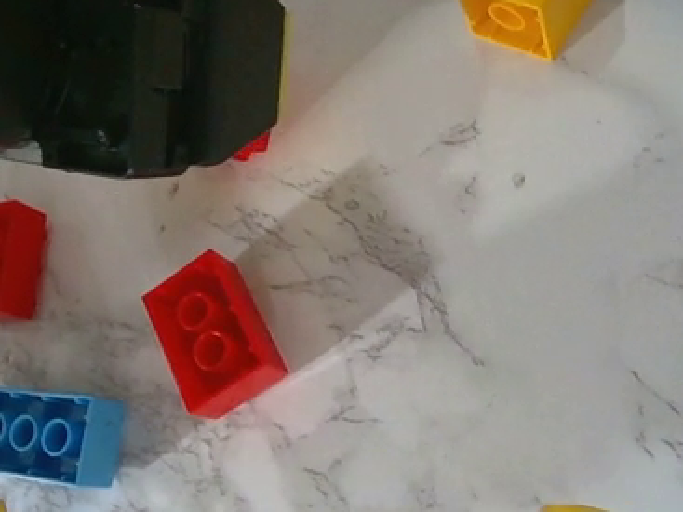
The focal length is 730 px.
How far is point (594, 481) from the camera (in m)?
0.20
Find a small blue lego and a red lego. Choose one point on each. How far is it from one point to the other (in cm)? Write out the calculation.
Small blue lego: pixel (58, 438), depth ≈ 26.7 cm
Red lego: pixel (216, 339), depth ≈ 24.7 cm
Gap across the image ≈ 7.1 cm
Depth gap = 26.7 - 24.7 = 2.0 cm
Straight-line distance = √(gap across the image² + depth gap²) = √(7.1² + 2.0²) = 7.4 cm
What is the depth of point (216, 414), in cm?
24.9
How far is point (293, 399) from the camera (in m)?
0.25
